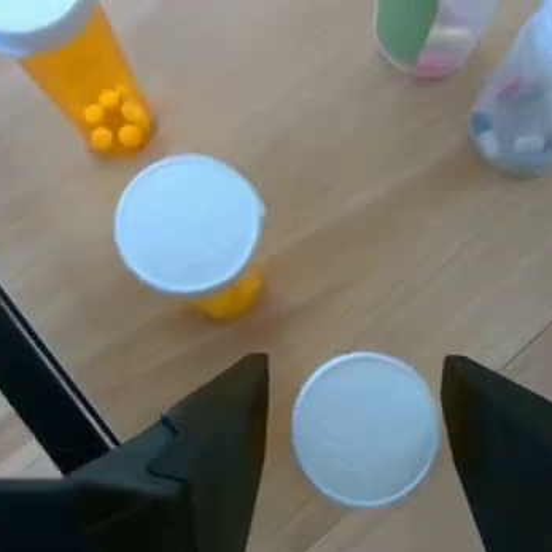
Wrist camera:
Trimming the picture from its left side, which would disappear sooner: the white cap located at [190, 207] or the orange bottle located at [54, 34]?
the orange bottle
Suppose the white cap located at [190, 207] and the orange bottle located at [54, 34] trade spots. Would the white cap located at [190, 207] then be the one farther left in the image?
yes
In top-left-origin pixel coordinates, would checking whether the y of the white cap located at [190, 207] exceeds the y of the orange bottle located at [54, 34] return true?
yes
